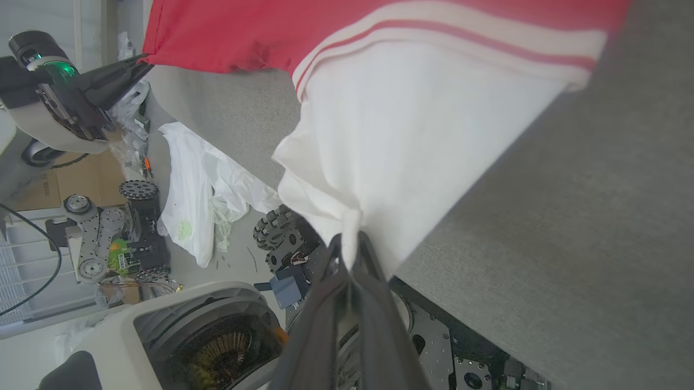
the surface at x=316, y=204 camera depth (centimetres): 14.5
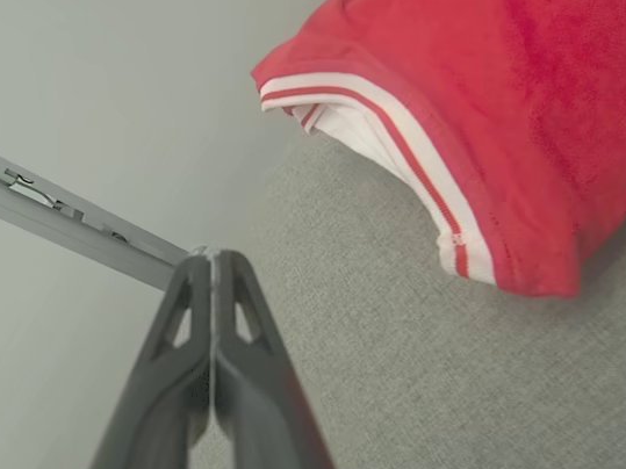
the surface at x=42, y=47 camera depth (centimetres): 56.1
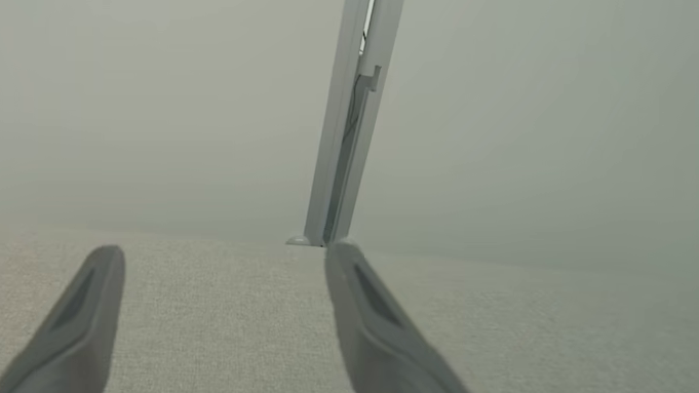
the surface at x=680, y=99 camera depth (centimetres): 78.5
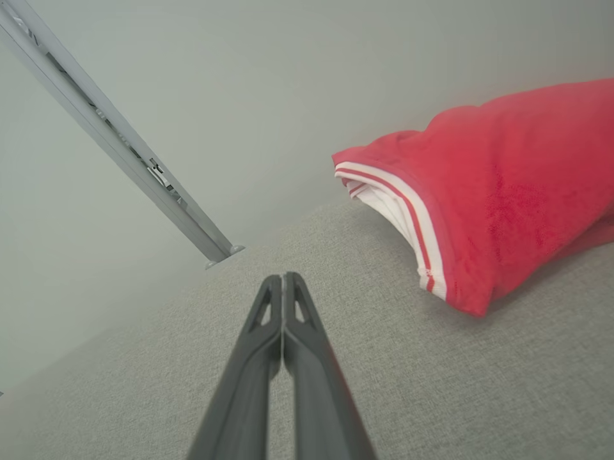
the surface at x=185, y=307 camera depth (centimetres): 37.5
